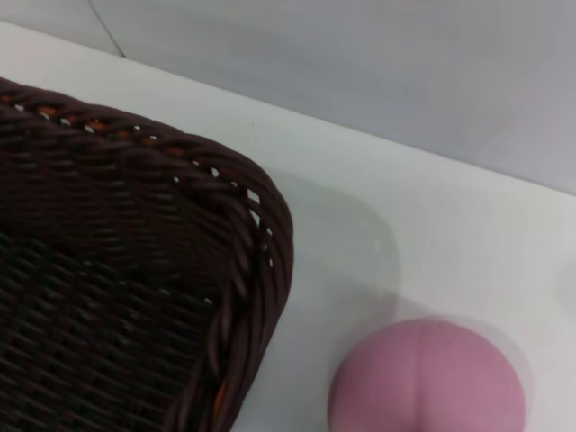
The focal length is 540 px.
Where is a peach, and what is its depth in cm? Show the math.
Position in the image: (427, 381)
Endpoints: (336, 374), (517, 374)
Span in the image = 517 − 336 = 181 px
Actual span ≈ 7.1 cm
Distance = focal length × actual span ÷ span in the image = 540 × 7.1 ÷ 181 = 21.2 cm
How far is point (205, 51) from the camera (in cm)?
28.6
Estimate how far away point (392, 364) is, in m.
0.219
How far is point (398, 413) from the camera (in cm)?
21.0
